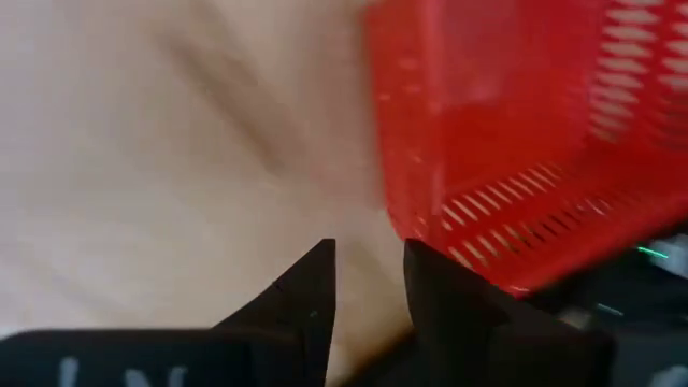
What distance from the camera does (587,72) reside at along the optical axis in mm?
161

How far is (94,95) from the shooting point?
10.6 centimetres

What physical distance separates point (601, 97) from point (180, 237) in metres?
0.201

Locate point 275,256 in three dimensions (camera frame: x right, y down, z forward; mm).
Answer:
(-29, 27, 153)

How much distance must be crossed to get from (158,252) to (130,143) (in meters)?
0.042

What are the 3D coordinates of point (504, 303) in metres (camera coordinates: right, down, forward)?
(0.030, 0.020, 0.065)

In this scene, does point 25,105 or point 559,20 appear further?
point 559,20

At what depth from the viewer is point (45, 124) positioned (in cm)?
10.5

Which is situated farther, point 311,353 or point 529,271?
point 529,271

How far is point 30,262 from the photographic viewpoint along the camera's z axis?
11.7cm

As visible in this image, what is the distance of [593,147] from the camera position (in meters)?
0.174

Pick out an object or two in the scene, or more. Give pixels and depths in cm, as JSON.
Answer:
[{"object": "red basket", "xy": [516, 141], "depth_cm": 16.1}]

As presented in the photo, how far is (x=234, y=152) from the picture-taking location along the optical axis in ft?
0.424

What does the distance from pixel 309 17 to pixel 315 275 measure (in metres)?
0.092

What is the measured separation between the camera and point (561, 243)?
0.466 ft

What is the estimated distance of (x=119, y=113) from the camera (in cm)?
11.1

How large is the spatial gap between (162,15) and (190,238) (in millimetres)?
78
